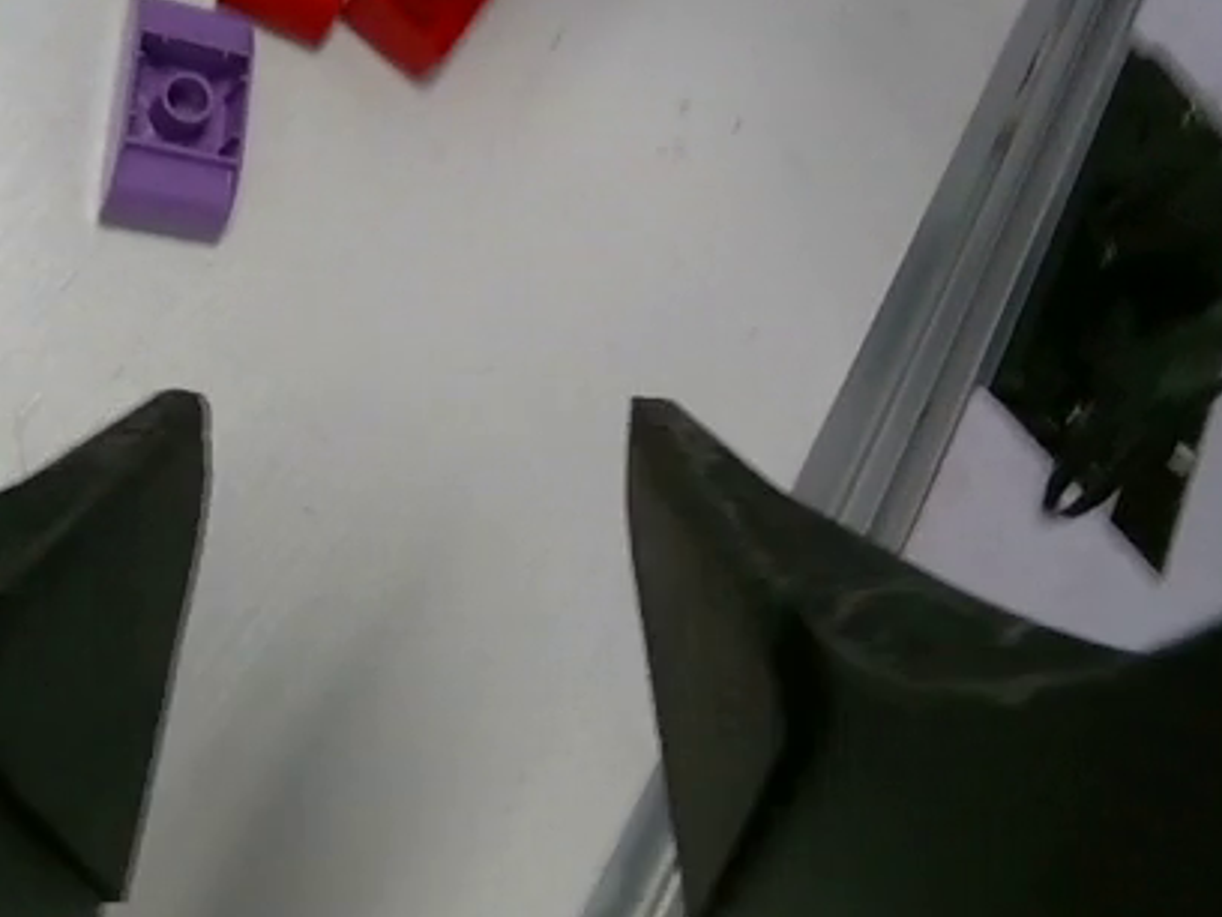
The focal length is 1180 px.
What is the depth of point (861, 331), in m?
0.425
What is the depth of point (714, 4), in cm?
42.1
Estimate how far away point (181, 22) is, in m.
0.306
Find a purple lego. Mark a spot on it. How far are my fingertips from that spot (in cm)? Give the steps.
Where the fingertips would meet: at (411, 422), depth ≈ 14.9 cm
Purple lego: at (181, 115), depth ≈ 31.1 cm
Forward = object depth - fingertip depth = 31.1 - 14.9 = 16.2 cm
Right of the fingertips ≈ -6.7 cm
Down from the fingertips ≈ -6.3 cm
Distance = √(forward² + right² + down²) = √(16.2² + (-6.7)² + (-6.3)²) = 18.6 cm
